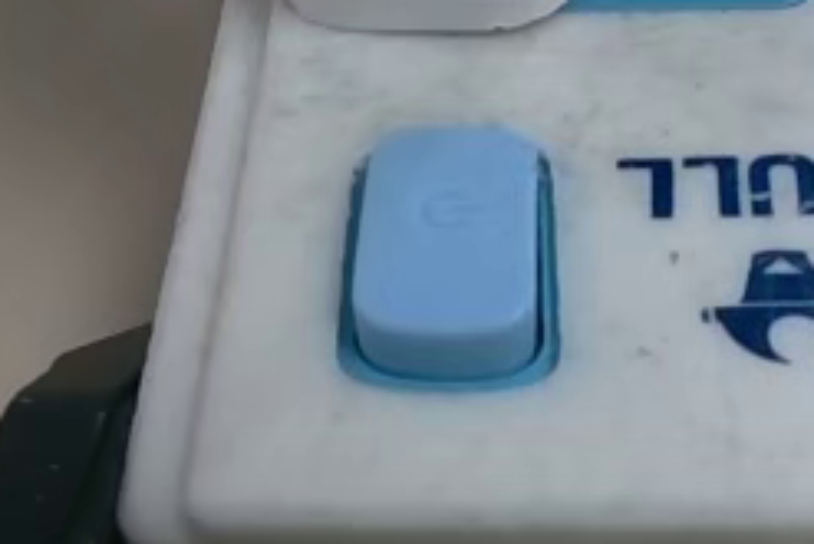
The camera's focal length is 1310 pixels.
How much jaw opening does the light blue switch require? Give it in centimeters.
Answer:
1.1 cm
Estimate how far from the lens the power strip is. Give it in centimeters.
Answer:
7.9 cm
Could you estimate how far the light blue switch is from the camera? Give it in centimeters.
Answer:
7.6 cm
